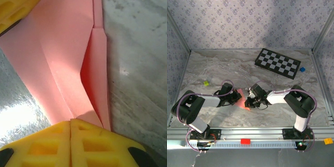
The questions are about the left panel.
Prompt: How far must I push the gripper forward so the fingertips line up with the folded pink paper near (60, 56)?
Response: around 1.1 centimetres

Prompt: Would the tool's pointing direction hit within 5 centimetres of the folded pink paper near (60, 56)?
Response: yes

